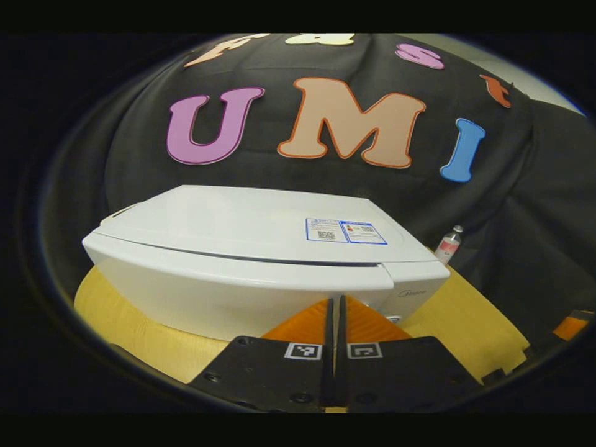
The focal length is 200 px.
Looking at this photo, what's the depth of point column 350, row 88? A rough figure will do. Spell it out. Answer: Forty centimetres.
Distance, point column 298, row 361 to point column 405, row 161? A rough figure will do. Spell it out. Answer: Fifty-seven centimetres.
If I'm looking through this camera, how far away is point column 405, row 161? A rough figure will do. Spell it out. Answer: Forty-seven centimetres.
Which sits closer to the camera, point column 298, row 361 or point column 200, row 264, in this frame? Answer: Point column 298, row 361.
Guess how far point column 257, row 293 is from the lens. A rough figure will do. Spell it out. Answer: Fifteen centimetres.
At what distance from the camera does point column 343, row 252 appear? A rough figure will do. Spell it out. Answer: Nineteen centimetres.
